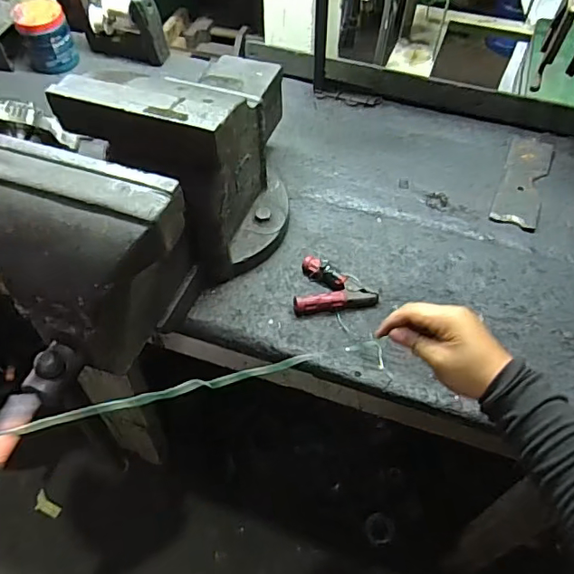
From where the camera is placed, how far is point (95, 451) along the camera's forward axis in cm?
131.3

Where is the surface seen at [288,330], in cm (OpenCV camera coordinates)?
(0.2, 5.8, 69.1)

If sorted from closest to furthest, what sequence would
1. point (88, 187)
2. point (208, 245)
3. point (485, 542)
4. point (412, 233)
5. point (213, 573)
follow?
1. point (88, 187)
2. point (208, 245)
3. point (412, 233)
4. point (485, 542)
5. point (213, 573)

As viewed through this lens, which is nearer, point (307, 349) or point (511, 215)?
point (307, 349)

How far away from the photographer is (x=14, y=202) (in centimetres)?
46.7

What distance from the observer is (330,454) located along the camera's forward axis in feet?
3.90

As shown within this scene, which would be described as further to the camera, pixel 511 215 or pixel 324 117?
pixel 324 117

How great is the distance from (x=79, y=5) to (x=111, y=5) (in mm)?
68

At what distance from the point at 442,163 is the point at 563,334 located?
0.35m

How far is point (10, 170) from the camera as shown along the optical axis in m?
0.48

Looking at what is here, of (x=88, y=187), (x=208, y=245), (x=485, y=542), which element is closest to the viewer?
(x=88, y=187)

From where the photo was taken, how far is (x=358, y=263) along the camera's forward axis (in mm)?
764

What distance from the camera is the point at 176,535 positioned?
1299mm

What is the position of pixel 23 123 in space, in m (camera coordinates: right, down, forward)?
(-0.406, -0.251, 0.794)

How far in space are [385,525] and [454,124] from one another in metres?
0.82

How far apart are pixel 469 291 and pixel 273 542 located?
2.838 feet

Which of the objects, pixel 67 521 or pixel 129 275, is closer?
pixel 129 275

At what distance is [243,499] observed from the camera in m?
1.29

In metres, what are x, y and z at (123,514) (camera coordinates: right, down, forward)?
(-0.413, 0.575, 1.304)

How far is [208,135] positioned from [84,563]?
119.4 centimetres

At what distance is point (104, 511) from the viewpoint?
51.15 inches

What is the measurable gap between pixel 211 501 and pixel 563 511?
1.08 metres

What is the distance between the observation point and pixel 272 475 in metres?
1.27
